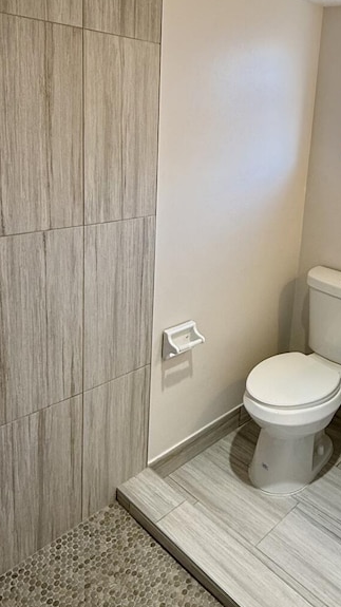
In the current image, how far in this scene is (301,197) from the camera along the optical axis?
2.52 m

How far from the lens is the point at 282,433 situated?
2.09 metres

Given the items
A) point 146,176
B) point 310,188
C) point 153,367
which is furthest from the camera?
point 310,188

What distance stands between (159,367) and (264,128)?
1.15 meters

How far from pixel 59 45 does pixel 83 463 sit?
1439mm

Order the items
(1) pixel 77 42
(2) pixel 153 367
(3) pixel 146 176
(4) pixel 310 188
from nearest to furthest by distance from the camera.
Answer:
(1) pixel 77 42, (3) pixel 146 176, (2) pixel 153 367, (4) pixel 310 188

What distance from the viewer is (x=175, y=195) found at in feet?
6.21

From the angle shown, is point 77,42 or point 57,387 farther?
point 57,387

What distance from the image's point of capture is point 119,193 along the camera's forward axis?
170cm

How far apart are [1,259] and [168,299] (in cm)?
74

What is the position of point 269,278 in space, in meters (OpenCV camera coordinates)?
(0.52, -0.14, 2.53)

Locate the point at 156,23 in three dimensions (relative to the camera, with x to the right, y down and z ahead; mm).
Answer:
(-52, -962, 1575)

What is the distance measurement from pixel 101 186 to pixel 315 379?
1248mm

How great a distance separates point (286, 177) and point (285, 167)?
57 millimetres

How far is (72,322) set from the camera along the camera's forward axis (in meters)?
1.74

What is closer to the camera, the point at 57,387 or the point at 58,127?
the point at 58,127

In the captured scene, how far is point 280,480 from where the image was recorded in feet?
7.39

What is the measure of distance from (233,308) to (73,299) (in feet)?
2.98

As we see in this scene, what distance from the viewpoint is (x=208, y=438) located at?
2.50 m

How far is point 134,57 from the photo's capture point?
156 cm

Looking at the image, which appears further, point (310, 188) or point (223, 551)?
point (310, 188)

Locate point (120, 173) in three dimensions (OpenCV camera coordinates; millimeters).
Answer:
(-167, -453, 1674)

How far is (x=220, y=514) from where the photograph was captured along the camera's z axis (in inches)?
85.0
